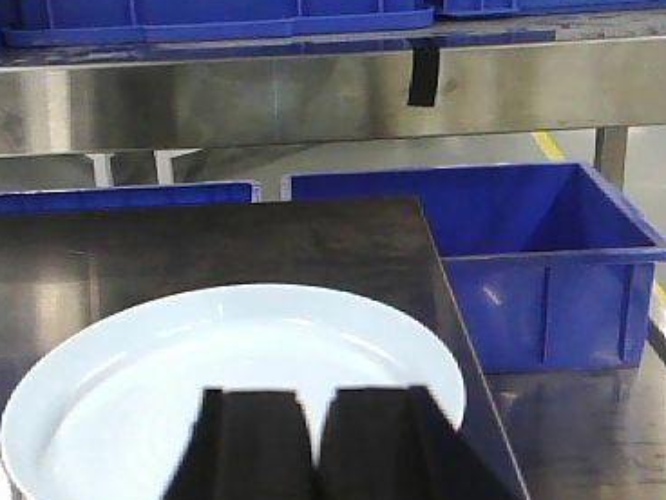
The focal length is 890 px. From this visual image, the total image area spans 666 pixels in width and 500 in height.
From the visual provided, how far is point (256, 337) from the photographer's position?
0.44 meters

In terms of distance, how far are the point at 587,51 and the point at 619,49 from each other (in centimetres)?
2.0

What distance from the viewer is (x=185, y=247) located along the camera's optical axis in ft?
1.83

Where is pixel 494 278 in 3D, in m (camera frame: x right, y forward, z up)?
(0.208, 1.167, -0.035)

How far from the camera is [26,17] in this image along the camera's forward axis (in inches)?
28.94

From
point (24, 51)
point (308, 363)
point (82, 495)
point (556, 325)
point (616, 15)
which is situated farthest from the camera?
point (556, 325)

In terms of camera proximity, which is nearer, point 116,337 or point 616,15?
point 116,337

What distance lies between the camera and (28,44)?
723mm

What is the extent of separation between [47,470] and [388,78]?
0.34 m

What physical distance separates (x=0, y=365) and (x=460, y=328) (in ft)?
0.74

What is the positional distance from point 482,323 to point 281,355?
2.614 ft

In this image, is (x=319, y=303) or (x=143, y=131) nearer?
(x=319, y=303)

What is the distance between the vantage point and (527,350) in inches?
47.81

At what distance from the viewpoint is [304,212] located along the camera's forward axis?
0.60 metres

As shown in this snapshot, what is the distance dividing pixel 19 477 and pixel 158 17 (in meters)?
0.50

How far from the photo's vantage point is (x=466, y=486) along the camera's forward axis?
0.09 meters

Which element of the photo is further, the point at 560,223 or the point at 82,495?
the point at 560,223

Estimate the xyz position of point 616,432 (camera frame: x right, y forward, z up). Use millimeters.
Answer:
(336, 1097, -216)

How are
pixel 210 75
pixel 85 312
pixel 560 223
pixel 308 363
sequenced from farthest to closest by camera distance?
pixel 560 223 → pixel 210 75 → pixel 85 312 → pixel 308 363

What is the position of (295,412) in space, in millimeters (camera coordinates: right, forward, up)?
(-5, 110, -20)

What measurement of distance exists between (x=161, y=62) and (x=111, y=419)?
269 millimetres

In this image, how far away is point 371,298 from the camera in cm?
48.7

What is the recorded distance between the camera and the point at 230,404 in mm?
111
